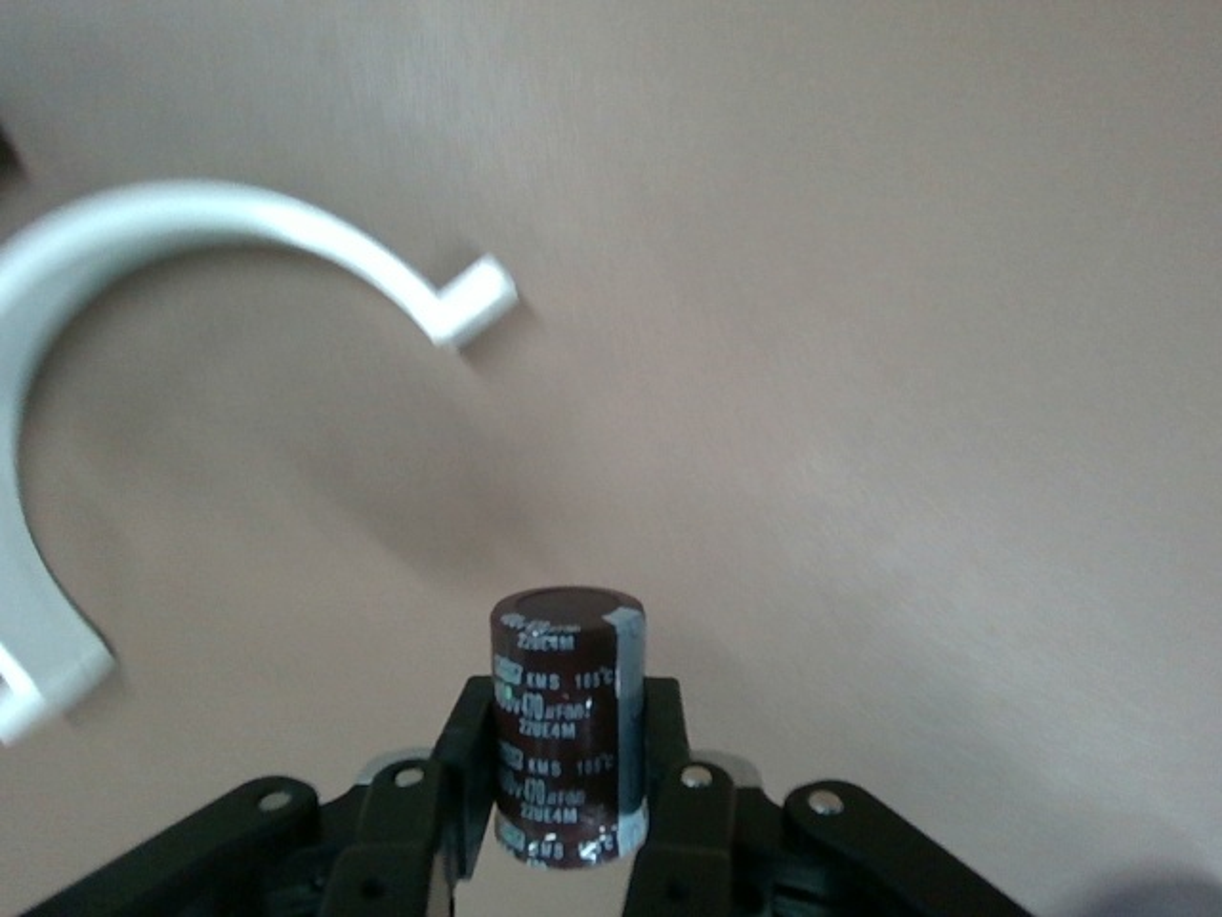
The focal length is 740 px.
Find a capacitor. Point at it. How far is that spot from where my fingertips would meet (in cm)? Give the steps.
Where the fingertips would meet: pixel (570, 746), depth ≈ 16.4 cm
Capacitor: pixel (564, 726), depth ≈ 13.0 cm
Ahead = object depth − fingertip depth = 13.0 − 16.4 = -3.4 cm
Right of the fingertips ≈ 0.1 cm
Down from the fingertips ≈ -1.6 cm
Total distance = √(ahead² + right² + down²) = √((-3.4)² + 0.1² + (-1.6)²) = 3.8 cm
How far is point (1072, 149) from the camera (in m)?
0.21
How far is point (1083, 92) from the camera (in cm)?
20.9
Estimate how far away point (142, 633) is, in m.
0.23
